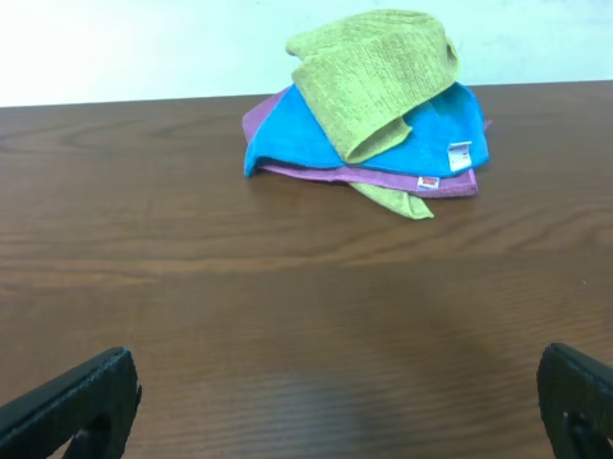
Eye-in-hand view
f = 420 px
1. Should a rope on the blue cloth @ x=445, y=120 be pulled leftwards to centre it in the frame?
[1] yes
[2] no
[1] yes
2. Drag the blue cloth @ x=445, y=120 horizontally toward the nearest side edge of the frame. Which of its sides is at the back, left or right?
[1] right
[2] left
[2] left
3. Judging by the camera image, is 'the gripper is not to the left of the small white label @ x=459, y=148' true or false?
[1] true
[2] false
[2] false
